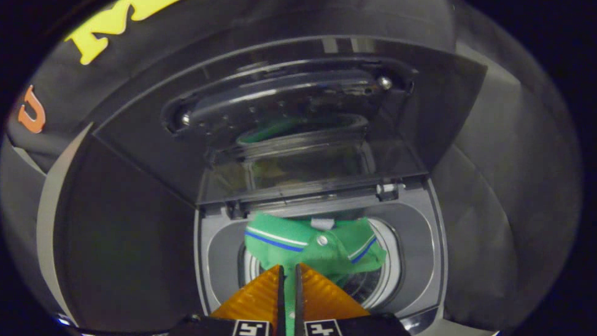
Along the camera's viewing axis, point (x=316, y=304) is 72 mm out.
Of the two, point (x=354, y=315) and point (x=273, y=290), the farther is point (x=273, y=290).
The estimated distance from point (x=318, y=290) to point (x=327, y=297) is 9 mm.
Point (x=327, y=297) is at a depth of 79 mm.
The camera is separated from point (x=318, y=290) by 87 mm.
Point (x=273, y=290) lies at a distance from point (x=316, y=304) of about 26 mm.
